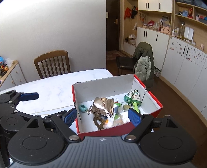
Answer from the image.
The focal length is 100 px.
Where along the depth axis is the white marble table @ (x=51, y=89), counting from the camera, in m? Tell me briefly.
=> Around 0.509 meters.
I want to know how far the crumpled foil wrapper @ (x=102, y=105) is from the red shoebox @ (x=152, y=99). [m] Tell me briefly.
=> approx 0.187 meters
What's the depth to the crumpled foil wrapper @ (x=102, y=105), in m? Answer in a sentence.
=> It's roughly 0.338 meters from the lens.
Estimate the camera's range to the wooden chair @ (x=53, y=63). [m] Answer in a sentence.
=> The depth is 1.095 meters.
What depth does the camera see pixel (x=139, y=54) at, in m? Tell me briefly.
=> About 1.403 meters.
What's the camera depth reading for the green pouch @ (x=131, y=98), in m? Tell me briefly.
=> 0.390 meters.
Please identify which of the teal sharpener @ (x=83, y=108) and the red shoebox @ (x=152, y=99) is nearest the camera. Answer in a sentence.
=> The red shoebox is nearer the lens.
